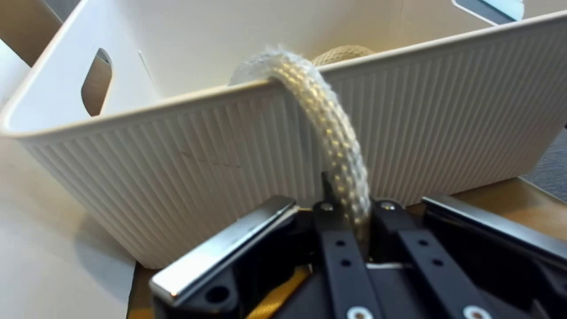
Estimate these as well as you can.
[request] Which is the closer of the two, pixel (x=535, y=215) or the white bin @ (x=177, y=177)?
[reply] The white bin @ (x=177, y=177).
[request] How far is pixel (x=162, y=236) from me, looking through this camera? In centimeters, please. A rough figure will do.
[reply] Approx. 24 cm.
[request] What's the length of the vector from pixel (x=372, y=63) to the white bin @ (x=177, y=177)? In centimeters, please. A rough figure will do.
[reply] Approx. 13 cm.
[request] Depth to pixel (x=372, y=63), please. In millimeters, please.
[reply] Approx. 169 mm.
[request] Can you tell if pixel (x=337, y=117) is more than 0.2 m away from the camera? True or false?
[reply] False.
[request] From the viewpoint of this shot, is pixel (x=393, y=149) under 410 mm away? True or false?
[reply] True.
